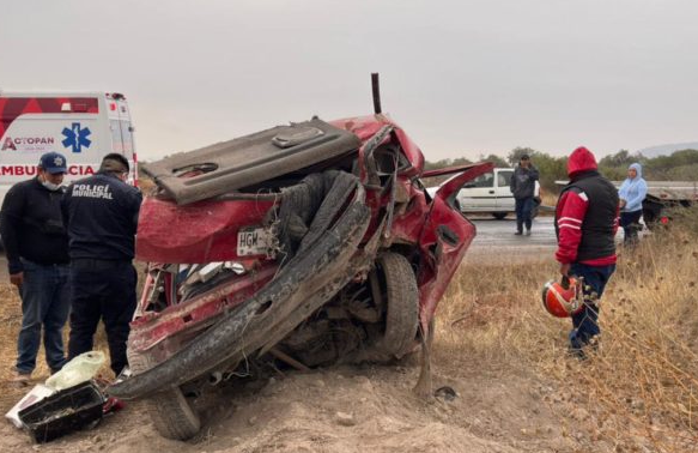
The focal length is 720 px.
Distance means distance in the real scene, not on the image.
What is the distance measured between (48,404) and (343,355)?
6.22 ft

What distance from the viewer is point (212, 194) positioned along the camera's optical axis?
150 inches

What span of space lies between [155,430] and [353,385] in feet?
3.91

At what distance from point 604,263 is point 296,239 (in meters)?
2.82

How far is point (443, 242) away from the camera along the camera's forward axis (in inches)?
195

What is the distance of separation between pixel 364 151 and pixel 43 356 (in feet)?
13.9

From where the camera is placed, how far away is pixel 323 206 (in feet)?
13.0

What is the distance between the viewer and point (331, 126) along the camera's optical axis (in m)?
4.73

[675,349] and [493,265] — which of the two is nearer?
[675,349]

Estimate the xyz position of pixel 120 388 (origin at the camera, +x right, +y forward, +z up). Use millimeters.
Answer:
(-1202, 3693, -853)

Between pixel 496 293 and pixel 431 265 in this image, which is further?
pixel 496 293

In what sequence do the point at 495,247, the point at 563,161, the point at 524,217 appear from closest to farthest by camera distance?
the point at 495,247 → the point at 524,217 → the point at 563,161

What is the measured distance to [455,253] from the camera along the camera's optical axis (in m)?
4.98

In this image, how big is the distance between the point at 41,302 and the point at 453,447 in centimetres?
370

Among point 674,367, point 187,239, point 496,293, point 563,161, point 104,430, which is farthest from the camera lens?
point 563,161

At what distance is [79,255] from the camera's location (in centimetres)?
486

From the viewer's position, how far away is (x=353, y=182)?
4073 mm

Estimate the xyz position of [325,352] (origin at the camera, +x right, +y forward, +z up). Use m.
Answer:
(-0.16, 4.71, -0.83)

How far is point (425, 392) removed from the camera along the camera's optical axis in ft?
14.4

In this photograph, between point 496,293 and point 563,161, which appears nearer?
point 496,293

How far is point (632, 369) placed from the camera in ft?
11.8

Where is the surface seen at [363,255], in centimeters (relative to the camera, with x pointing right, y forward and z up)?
(8, 415, -17)

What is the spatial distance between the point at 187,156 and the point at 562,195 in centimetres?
292
